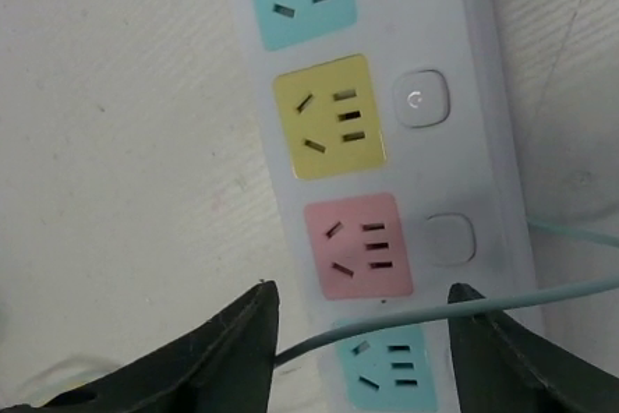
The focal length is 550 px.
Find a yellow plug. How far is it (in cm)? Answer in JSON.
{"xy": [326, 108], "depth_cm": 17.2}
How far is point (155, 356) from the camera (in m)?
0.095
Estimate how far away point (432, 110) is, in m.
0.159
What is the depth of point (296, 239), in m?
0.190
